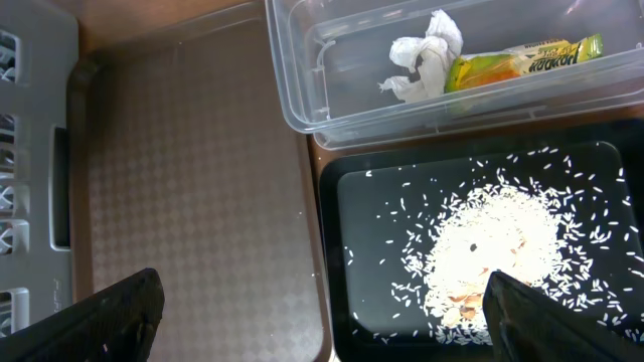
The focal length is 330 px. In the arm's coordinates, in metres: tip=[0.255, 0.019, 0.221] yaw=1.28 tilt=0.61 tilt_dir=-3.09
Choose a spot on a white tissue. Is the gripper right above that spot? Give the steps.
White tissue: at (437, 48)
Spot straight below the gripper: (374, 248)
Error right in the image ≈ 0.060 m
Error up in the image ≈ 0.175 m
Image right, in the arm's axes = (cos(yaw), sin(yaw)) = (cos(1.28), sin(1.28)) = (0.287, 0.958)
Image up, in the arm's axes = (-sin(yaw), cos(yaw)) = (-0.958, 0.287)
Move = error right · image right + error up · image up = 0.060 · (0.287, 0.958) + 0.175 · (-0.958, 0.287) = (-0.150, 0.108) m
New position = tip + move = (0.255, 0.019) + (-0.150, 0.108) = (0.105, 0.127) m
Length of the move = √((-0.150)² + 0.108²) = 0.185 m
Lined up (within 0.02 m)? 0.185 ≥ 0.02, so no
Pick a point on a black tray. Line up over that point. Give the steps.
Black tray: at (349, 197)
Spot straight below the gripper: (374, 248)
Error right in the image ≈ -0.023 m
Error up in the image ≈ 0.049 m
Image right, in the arm's axes = (cos(yaw), sin(yaw)) = (cos(1.28), sin(1.28)) = (0.287, 0.958)
Image up, in the arm's axes = (-sin(yaw), cos(yaw)) = (-0.958, 0.287)
Move = error right · image right + error up · image up = -0.023 · (0.287, 0.958) + 0.049 · (-0.958, 0.287) = (-0.054, -0.008) m
New position = tip + move = (0.255, 0.019) + (-0.054, -0.008) = (0.201, 0.011) m
Length of the move = √((-0.054)² + (-0.008)²) = 0.055 m
Lined up before the move (within 0.02 m)? 0.055 ≥ 0.02, so no
